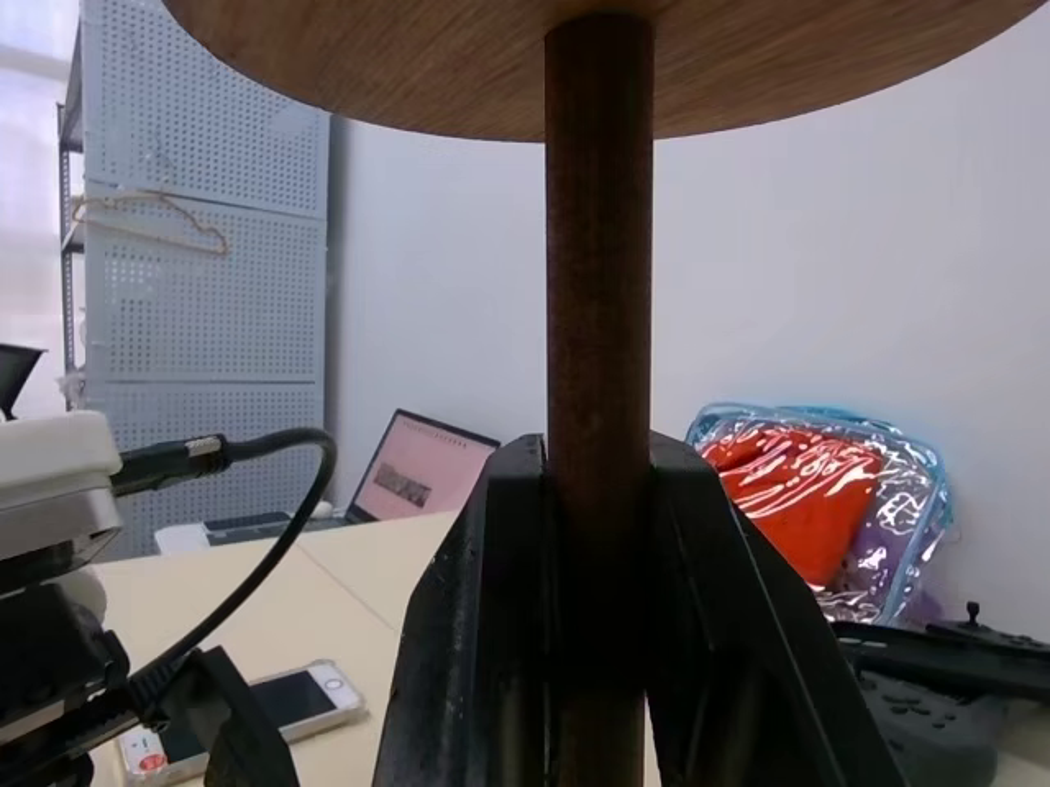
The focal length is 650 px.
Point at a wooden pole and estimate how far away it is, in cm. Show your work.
Pixel: (599, 56)
Edges: (548, 400), (648, 400)
Apparent span = 648 - 548 = 100 px
Actual span ~ 1.2 cm
Distance from the camera = focal length * actual span / apparent span = 650 * 1.2 / 100 = 7.8 cm
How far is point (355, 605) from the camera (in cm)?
54.9
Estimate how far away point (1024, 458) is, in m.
0.51
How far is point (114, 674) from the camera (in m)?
0.17
